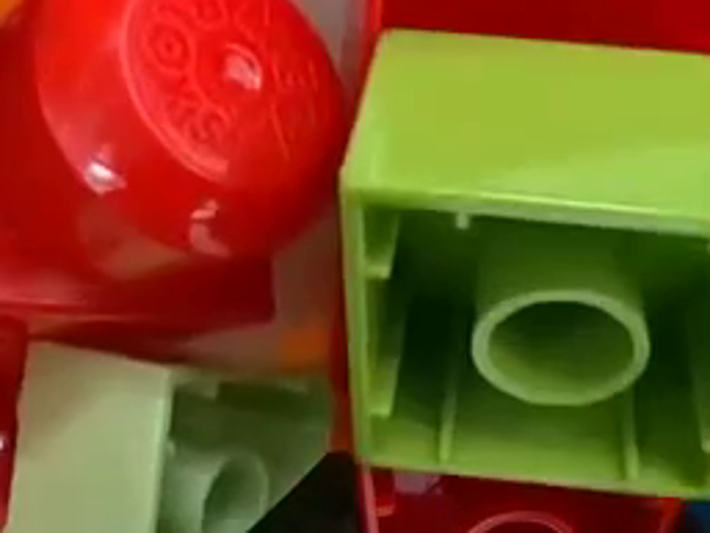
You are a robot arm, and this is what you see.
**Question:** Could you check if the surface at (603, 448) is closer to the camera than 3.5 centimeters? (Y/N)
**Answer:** N

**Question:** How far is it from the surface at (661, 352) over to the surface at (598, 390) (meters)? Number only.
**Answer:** 0.009

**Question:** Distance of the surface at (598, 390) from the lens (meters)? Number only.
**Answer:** 0.069

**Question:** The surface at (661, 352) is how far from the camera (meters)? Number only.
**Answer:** 0.074

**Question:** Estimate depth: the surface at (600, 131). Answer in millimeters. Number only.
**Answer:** 65

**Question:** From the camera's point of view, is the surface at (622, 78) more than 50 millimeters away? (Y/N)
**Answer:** Y

